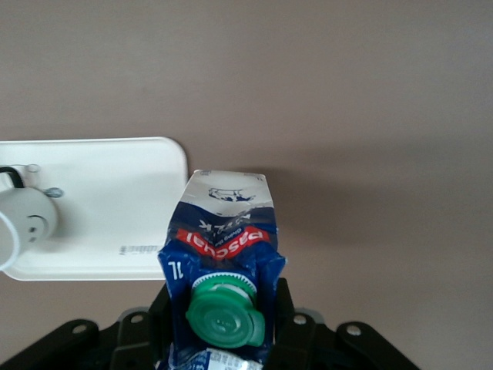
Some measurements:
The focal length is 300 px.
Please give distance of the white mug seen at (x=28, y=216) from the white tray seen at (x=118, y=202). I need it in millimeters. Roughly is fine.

110 mm

